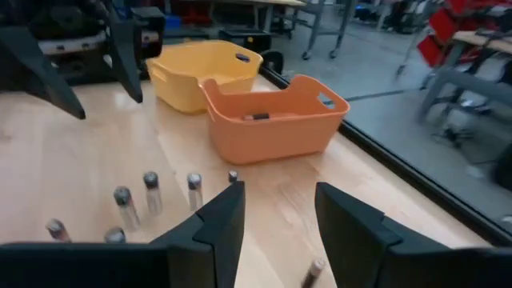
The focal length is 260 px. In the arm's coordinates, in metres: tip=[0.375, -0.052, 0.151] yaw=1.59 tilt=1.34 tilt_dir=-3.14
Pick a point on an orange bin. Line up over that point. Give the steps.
Orange bin: at (269, 125)
Spot straight below the gripper: below the image
Offset right in the image ~ 0.009 m
Offset up in the image ~ 0.203 m
Image right, in the arm's axes = (cos(yaw), sin(yaw)) = (cos(1.59), sin(1.59)) = (-0.019, 1.000)
Image up, in the arm's axes = (-sin(yaw), cos(yaw)) = (-1.000, -0.019)
Move = offset right * image right + offset up * image up = 0.009 * (-0.019, 1.000) + 0.203 * (-1.000, -0.019) = (-0.203, 0.005) m
Target = tip + move = (0.375, -0.052) + (-0.203, 0.005) = (0.172, -0.047) m
Length of the move = sqrt((-0.203)**2 + 0.005**2) = 0.203 m
Lined up already (within 0.02 m)? 0.203 >= 0.02, so no
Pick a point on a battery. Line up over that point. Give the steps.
Battery: at (122, 193)
Spot straight below the gripper: below the image
Offset right in the image ~ -0.128 m
Offset up in the image ~ 0.092 m
Image right, in the arm's axes = (cos(yaw), sin(yaw)) = (cos(1.59), sin(1.59)) = (-0.019, 1.000)
Image up, in the arm's axes = (-sin(yaw), cos(yaw)) = (-1.000, -0.019)
Move = offset right * image right + offset up * image up = -0.128 * (-0.019, 1.000) + 0.092 * (-1.000, -0.019) = (-0.090, -0.130) m
Target = tip + move = (0.375, -0.052) + (-0.090, -0.130) = (0.285, -0.182) m
Length of the move = sqrt((-0.090)**2 + (-0.130)**2) = 0.158 m
Lined up already (within 0.02 m)? 0.158 >= 0.02, so no
